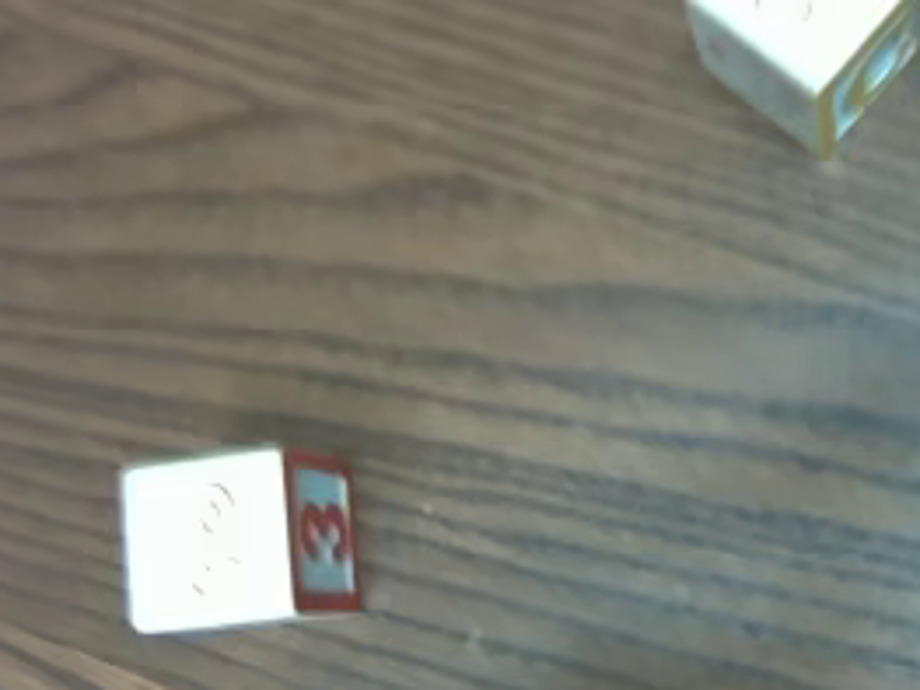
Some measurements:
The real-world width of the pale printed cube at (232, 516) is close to four centimetres.
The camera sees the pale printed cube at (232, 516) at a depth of twenty centimetres.
